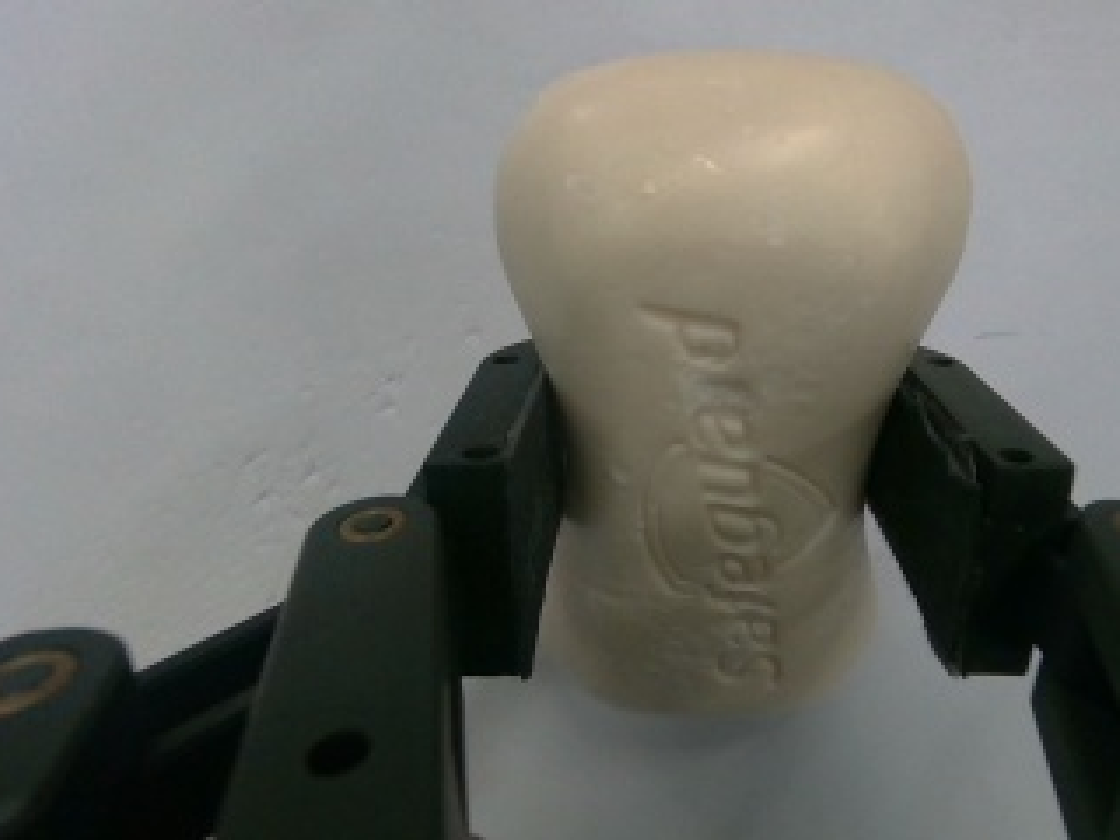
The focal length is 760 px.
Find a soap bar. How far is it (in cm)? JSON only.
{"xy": [733, 197], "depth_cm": 7.7}
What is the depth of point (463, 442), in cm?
8.1
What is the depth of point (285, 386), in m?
0.132
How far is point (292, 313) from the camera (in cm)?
13.3
